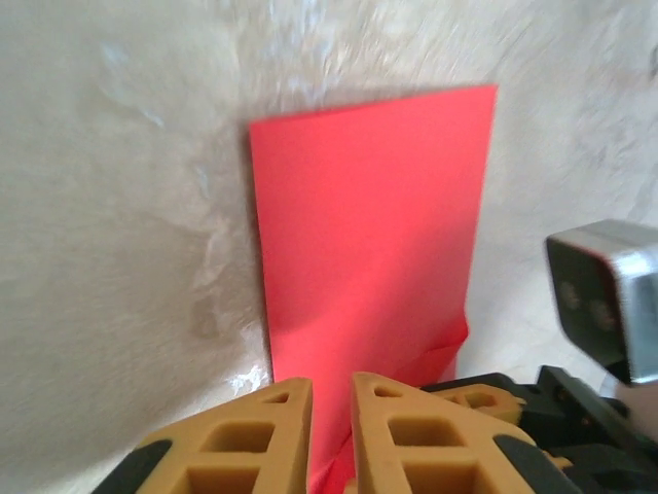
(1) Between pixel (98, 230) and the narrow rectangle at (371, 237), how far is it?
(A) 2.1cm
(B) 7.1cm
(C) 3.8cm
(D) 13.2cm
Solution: B
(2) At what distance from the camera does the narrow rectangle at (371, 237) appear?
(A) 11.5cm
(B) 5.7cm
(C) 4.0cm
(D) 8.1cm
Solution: A
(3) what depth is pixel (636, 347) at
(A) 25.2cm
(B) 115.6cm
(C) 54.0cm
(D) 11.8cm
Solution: D
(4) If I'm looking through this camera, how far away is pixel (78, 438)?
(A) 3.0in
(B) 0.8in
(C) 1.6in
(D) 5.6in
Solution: A
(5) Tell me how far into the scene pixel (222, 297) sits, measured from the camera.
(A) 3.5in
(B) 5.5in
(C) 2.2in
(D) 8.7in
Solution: A
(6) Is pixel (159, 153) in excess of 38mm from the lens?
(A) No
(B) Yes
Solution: B
